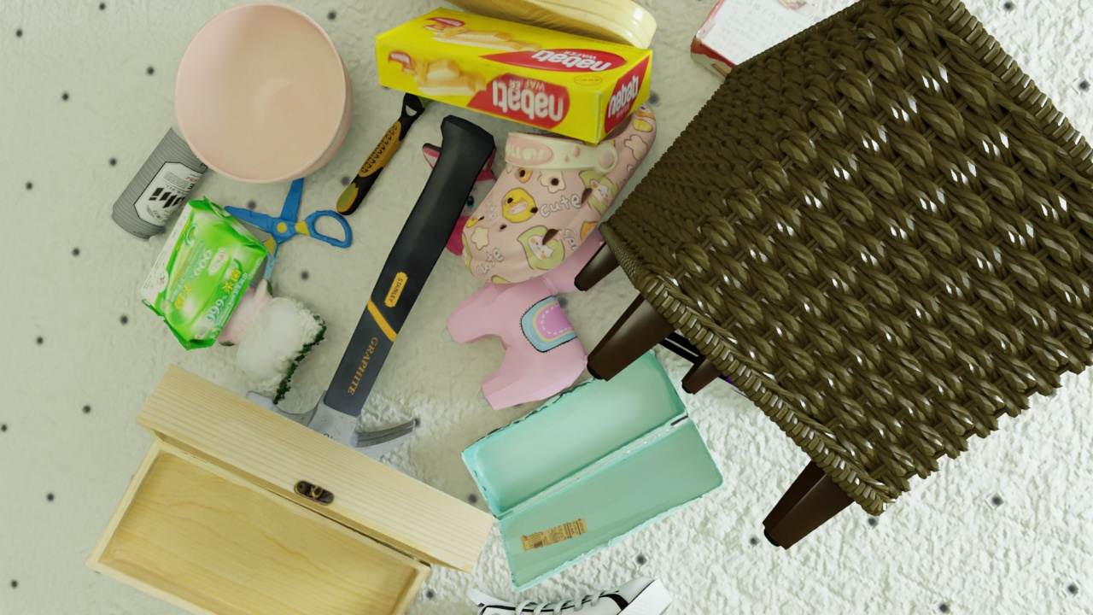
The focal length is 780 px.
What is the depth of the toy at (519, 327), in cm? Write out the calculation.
Endpoints: (446, 321), (602, 245)
Physical size: about 14.1 cm
Size in pixels = sqrt((602 - 446)^2 + (321 - 245)^2) = 174 px
Distance from the camera = focal length * physical size / size in pixels = 780 * 14.1 / 174 = 63.2 cm
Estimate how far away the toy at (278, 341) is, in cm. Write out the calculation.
Endpoints: (302, 301), (249, 382)
Physical size: about 8.5 cm
Size in pixels = sqrt((302 - 249)^2 + (382 - 301)^2) = 97 px
Distance from the camera = focal length * physical size / size in pixels = 780 * 8.5 / 97 = 68.4 cm
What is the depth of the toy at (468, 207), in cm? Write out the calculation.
Endpoints: (427, 143), (458, 255)
Physical size: about 9.8 cm
Size in pixels = sqrt((458 - 427)^2 + (255 - 143)^2) = 116 px
Distance from the camera = focal length * physical size / size in pixels = 780 * 9.8 / 116 = 65.9 cm
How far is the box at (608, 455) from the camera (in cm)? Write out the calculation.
Endpoints: (499, 530), (697, 426)
Physical size: about 18.1 cm
Size in pixels = sqrt((697 - 499)^2 + (530 - 426)^2) = 224 px
Distance from the camera = focal length * physical size / size in pixels = 780 * 18.1 / 224 = 63.0 cm
